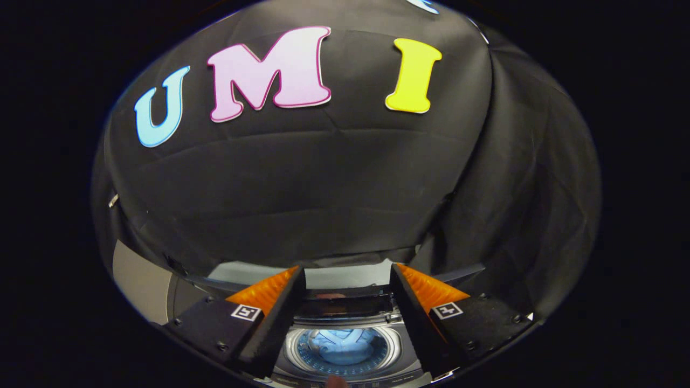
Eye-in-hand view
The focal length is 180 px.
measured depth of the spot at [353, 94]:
0.288 m
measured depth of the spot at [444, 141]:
0.390 m
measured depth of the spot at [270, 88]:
0.250 m
